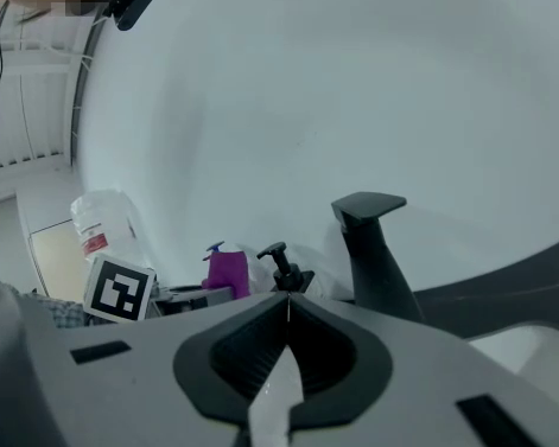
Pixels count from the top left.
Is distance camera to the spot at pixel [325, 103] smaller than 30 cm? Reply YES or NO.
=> YES
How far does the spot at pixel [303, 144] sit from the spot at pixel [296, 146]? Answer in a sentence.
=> It's about 1.2 cm.
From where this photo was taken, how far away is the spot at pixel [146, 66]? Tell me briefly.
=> Roughly 36.4 cm from the viewpoint.
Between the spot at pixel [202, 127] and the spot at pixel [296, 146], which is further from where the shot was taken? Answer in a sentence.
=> The spot at pixel [202, 127] is further.
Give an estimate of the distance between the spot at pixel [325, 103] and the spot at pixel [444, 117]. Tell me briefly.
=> Around 15.6 cm.
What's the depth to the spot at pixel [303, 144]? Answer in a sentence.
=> It's about 24.6 cm away.
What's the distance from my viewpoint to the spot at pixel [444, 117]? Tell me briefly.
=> 14.5 cm, roughly.
